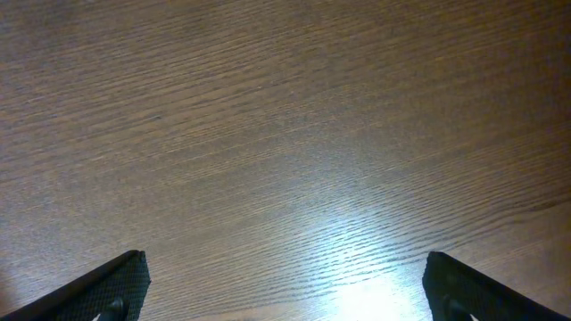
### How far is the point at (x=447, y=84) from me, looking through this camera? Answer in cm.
22.9

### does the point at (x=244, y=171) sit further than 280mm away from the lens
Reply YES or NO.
NO

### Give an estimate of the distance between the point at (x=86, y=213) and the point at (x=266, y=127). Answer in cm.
14.4

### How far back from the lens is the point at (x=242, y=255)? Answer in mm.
234

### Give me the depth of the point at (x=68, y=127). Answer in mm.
193

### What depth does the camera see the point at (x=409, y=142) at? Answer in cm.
23.5

